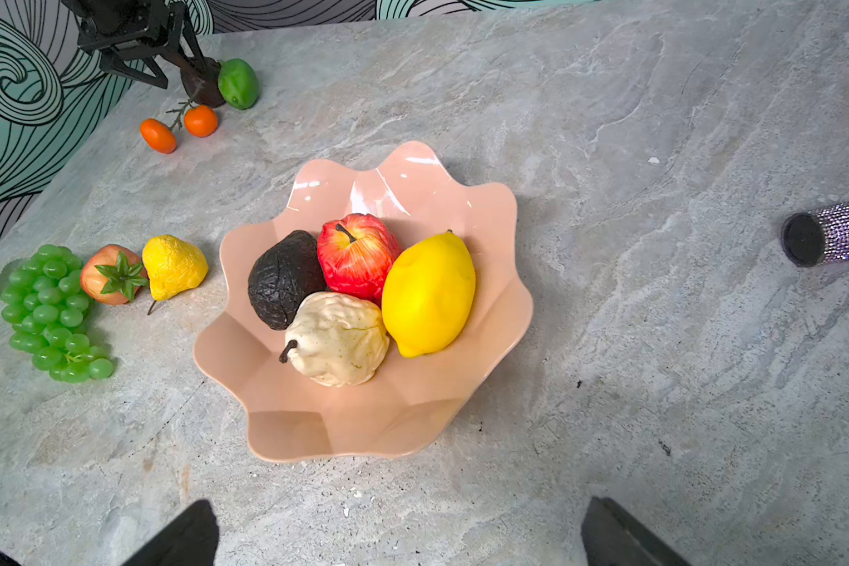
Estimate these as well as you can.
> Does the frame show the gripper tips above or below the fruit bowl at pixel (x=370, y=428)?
Below.
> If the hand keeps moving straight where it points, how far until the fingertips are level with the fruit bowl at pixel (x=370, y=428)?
About 12 centimetres.
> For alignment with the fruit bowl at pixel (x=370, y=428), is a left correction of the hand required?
Yes.
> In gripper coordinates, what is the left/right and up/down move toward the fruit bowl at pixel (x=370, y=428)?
2 centimetres left / 9 centimetres down.
